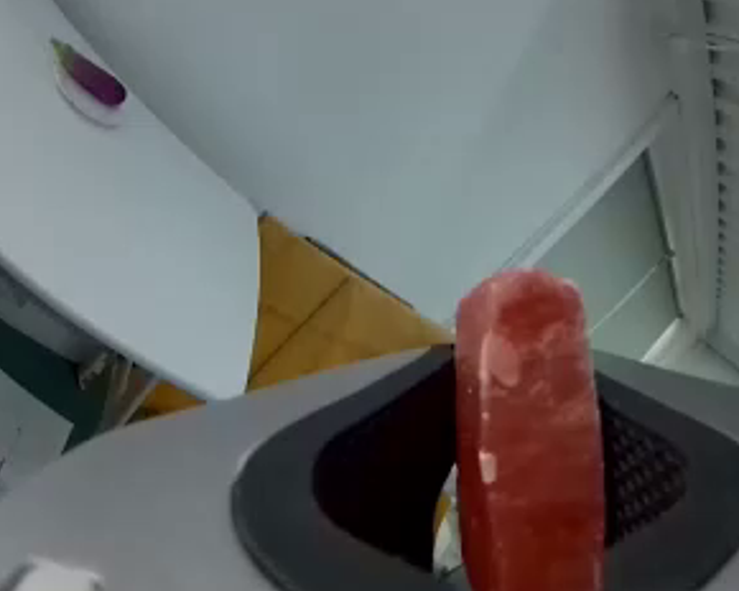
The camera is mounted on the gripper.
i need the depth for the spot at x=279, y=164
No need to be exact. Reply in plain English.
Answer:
Looks like 1069 millimeters.
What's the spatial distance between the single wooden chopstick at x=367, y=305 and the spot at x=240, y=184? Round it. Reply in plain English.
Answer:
There isn't a single wooden chopstick in this view.
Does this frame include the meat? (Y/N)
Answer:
Y
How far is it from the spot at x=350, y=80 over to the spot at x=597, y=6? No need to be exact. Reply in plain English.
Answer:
Best guess: 967 millimeters.
